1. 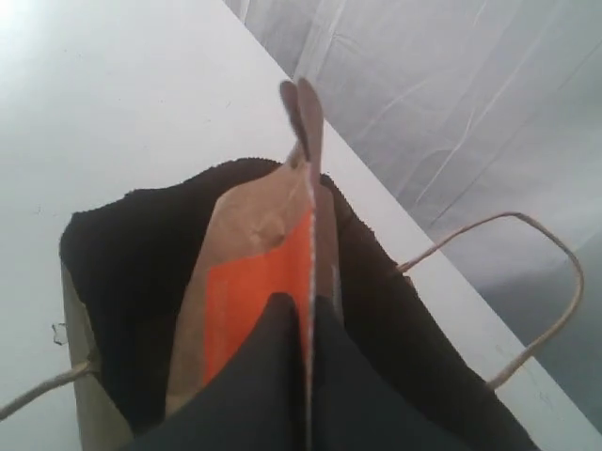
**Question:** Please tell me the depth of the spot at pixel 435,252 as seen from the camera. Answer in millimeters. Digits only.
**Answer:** 662

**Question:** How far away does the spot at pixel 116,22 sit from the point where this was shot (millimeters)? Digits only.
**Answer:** 760

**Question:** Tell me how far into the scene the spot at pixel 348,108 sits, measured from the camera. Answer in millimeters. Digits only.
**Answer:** 863

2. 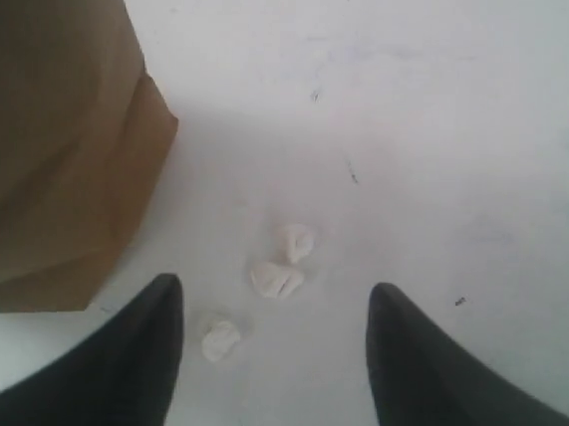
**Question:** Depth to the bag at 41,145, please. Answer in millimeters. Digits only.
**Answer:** 190

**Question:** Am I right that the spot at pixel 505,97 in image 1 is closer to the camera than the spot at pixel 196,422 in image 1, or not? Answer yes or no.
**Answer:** No

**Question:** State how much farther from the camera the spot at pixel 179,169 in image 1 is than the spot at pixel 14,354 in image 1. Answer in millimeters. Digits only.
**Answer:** 199

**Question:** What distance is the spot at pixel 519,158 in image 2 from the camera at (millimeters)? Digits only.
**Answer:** 348

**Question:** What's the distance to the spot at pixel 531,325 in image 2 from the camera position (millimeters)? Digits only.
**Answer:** 306

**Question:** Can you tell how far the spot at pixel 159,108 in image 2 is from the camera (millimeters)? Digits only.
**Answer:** 328

